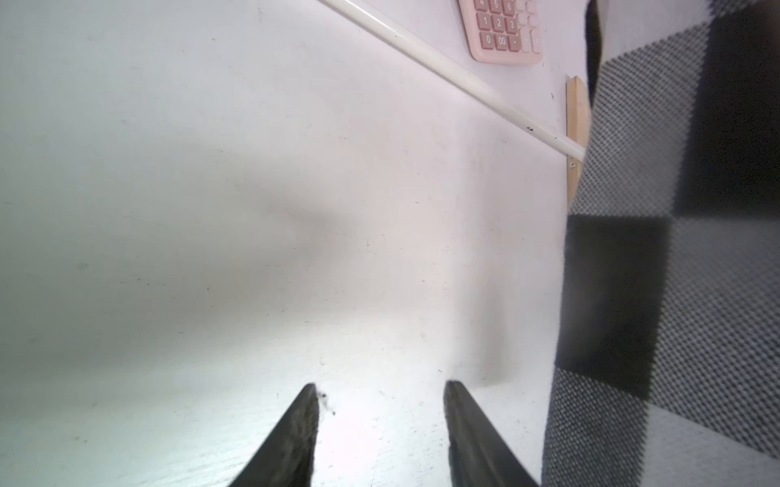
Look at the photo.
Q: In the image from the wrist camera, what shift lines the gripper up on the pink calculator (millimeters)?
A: right 124, up 150
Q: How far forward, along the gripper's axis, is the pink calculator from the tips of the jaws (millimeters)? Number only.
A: 290
